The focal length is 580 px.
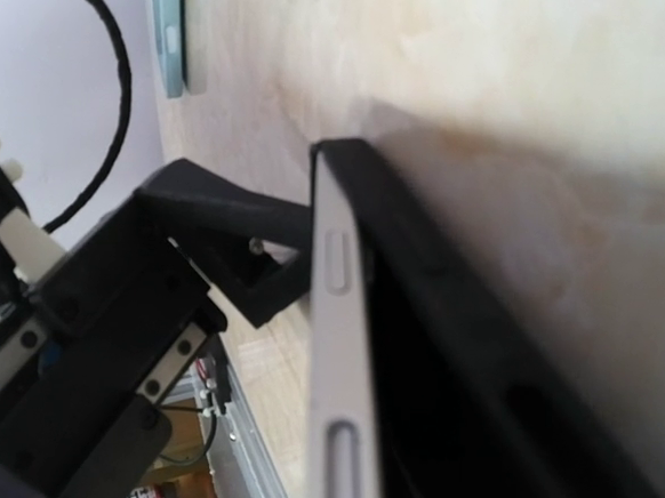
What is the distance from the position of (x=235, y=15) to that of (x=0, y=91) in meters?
0.48

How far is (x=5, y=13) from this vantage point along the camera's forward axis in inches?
20.86

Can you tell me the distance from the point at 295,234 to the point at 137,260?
0.222ft

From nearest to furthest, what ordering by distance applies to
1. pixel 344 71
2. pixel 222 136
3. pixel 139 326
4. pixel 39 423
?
pixel 344 71 → pixel 39 423 → pixel 139 326 → pixel 222 136

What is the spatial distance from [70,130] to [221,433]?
0.38 m

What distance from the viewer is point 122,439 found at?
0.18 metres

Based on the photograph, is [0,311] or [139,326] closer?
[0,311]

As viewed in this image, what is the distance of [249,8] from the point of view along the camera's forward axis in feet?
0.68

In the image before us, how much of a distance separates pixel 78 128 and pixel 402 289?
0.64 metres

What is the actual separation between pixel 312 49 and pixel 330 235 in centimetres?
7.9

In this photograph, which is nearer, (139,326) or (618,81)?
(618,81)

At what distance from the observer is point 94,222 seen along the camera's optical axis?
70.6 cm

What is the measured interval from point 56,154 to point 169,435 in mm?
562

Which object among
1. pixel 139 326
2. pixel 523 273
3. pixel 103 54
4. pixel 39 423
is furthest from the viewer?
pixel 103 54

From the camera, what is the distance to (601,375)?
0.08 metres

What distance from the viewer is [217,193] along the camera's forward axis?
0.574ft

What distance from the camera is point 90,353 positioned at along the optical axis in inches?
7.22

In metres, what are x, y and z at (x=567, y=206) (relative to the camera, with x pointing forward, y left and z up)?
(0.079, -0.033, 0.006)

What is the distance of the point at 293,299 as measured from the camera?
0.19m

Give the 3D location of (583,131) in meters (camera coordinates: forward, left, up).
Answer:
(0.073, -0.033, 0.015)

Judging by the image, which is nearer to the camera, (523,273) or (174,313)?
(523,273)

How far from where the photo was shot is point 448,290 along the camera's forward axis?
0.289 ft

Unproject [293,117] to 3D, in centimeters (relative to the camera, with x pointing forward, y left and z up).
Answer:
(18.4, 1.3, 4.2)
